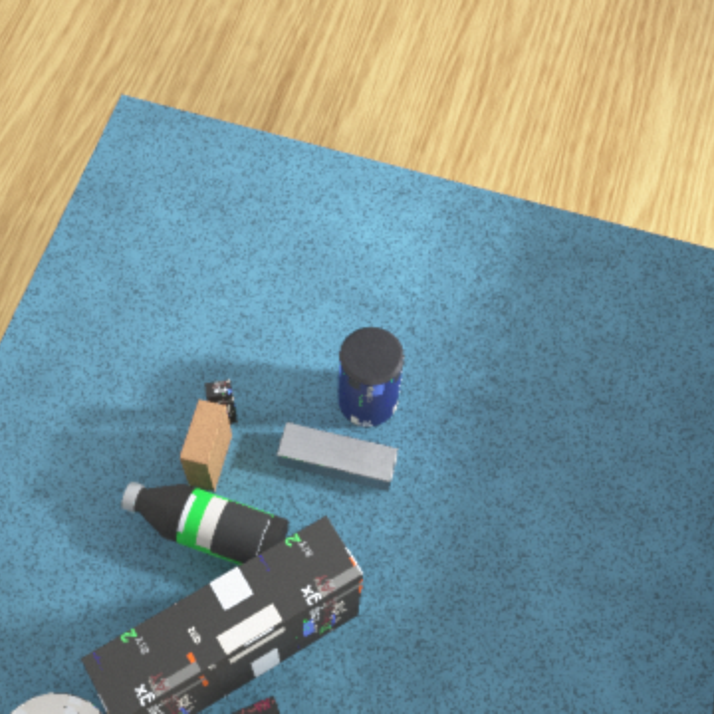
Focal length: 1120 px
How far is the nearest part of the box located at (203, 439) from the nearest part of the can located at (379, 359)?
4.8 inches.
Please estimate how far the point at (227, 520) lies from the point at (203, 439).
3.4 inches.
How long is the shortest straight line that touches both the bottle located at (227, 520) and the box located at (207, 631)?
0.5 inches.
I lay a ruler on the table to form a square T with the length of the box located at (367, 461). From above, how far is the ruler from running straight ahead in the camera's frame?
13 degrees.
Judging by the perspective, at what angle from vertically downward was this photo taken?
25 degrees.
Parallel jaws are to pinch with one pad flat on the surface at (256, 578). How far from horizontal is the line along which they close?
90 degrees.
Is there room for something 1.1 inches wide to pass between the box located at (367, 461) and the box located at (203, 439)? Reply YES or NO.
YES.
